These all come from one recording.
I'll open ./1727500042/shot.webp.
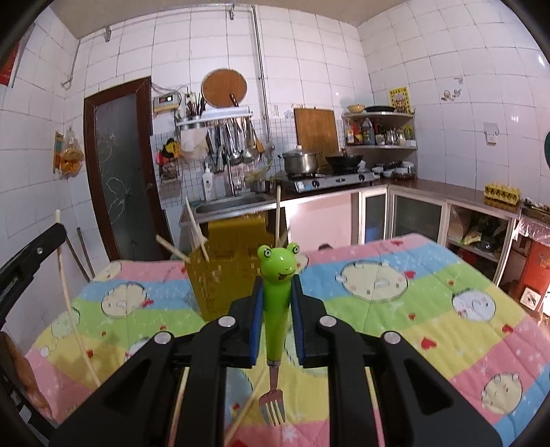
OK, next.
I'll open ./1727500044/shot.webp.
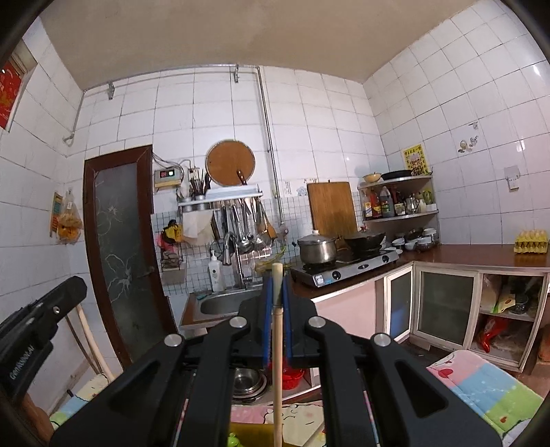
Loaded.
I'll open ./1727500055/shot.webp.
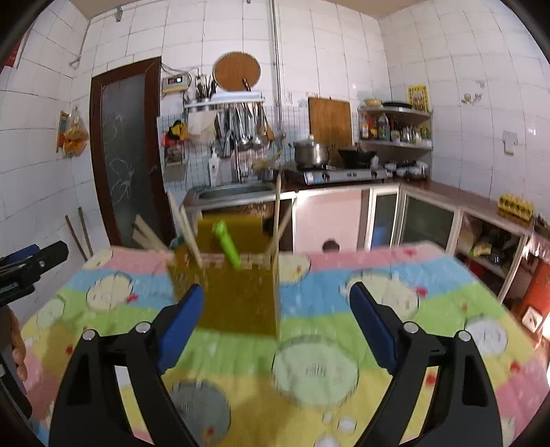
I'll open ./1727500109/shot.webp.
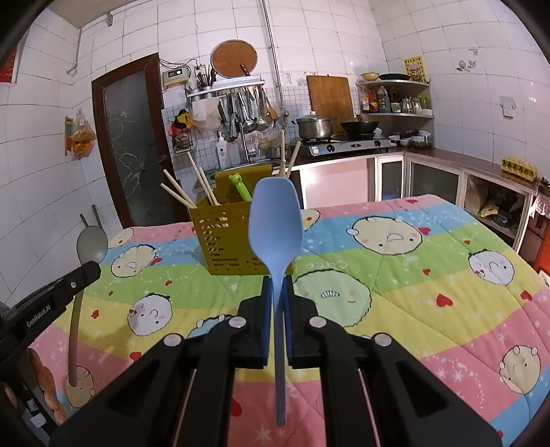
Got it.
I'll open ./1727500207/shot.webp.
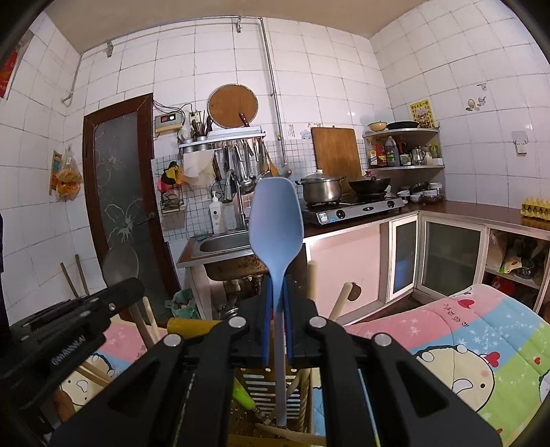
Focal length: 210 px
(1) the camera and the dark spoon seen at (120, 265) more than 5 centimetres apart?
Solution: Yep.
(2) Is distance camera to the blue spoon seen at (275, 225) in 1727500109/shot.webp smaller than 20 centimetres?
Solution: Yep.
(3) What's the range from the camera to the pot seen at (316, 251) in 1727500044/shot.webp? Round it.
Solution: Approximately 125 centimetres.
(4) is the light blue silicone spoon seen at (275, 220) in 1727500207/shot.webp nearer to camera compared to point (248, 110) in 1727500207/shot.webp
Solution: Yep.
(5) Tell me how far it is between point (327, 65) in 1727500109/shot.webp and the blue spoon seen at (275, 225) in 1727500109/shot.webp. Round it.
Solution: Approximately 204 centimetres.
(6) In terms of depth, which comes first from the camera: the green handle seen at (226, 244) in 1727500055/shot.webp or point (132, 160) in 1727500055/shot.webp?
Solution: The green handle seen at (226, 244) in 1727500055/shot.webp.
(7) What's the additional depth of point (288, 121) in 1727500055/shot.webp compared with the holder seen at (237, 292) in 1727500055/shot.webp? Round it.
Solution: Approximately 129 centimetres.
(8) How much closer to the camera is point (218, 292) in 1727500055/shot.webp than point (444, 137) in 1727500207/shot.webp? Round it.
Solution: 103 centimetres.
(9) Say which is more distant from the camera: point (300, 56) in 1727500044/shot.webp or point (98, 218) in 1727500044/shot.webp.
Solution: Point (300, 56) in 1727500044/shot.webp.
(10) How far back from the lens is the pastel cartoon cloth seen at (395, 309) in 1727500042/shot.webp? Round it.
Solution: Approximately 30 centimetres.
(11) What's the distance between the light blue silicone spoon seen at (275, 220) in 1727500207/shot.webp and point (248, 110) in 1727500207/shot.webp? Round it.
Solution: Approximately 152 centimetres.
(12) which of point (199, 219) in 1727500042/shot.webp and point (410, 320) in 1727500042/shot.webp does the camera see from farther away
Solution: Point (199, 219) in 1727500042/shot.webp.
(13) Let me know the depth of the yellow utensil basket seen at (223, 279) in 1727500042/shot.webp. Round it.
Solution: Approximately 32 centimetres.
